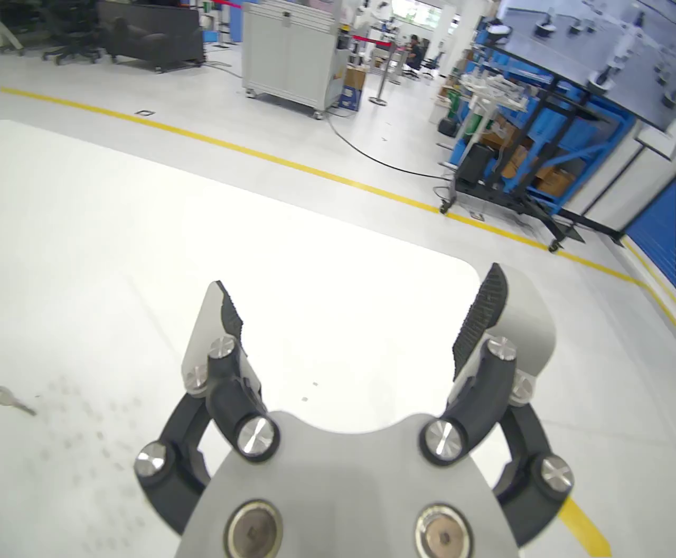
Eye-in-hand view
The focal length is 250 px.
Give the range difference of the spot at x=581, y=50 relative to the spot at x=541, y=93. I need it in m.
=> -0.29 meters
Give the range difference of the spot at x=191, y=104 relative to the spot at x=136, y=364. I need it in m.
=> 2.32 meters
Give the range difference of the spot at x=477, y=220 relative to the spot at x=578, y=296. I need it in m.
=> 0.39 meters
